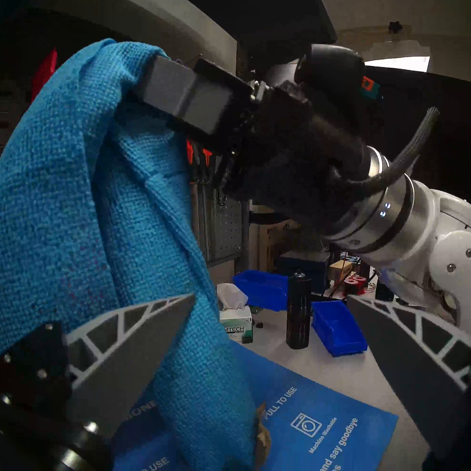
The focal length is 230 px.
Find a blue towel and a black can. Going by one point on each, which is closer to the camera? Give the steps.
Blue towel: pixel (196, 361), depth ≈ 10.7 cm
Black can: pixel (298, 312), depth ≈ 60.0 cm
Depths: 10.7 < 60.0
Closer: blue towel
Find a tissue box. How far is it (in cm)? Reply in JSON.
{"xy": [235, 322], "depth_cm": 63.2}
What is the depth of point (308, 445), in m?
0.127
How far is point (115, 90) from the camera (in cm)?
9.0
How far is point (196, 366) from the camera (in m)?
0.106
